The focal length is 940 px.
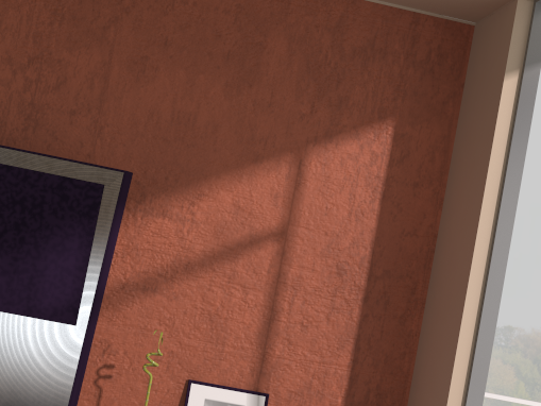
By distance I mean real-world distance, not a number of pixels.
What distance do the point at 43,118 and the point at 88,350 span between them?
133 cm

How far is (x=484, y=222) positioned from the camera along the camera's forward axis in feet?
16.2

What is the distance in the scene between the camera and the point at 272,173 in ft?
17.6

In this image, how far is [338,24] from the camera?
549 centimetres

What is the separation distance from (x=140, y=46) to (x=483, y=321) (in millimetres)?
2377

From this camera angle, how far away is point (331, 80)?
546cm

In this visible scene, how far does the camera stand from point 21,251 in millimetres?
4677

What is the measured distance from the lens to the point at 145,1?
5295 mm

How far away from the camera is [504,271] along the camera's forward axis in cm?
493

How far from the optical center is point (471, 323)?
4.91m

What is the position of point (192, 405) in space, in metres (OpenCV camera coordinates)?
(-0.43, 1.12, 5.16)

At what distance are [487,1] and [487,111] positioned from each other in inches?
24.0

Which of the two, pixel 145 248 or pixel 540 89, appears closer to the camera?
pixel 145 248

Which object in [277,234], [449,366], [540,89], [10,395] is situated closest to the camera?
[10,395]

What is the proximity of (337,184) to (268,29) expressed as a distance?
38.2 inches

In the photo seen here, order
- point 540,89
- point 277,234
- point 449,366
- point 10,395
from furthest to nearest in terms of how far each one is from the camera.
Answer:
1. point 540,89
2. point 277,234
3. point 449,366
4. point 10,395

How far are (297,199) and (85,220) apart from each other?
126cm

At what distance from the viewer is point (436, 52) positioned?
5.58 m

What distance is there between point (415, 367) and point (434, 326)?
31cm

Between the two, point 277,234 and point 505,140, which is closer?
point 505,140

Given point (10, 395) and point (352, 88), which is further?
point (352, 88)

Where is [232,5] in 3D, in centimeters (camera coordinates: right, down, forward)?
(-22, -112, 538)

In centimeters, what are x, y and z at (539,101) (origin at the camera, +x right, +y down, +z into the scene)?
(621, -234, 2227)
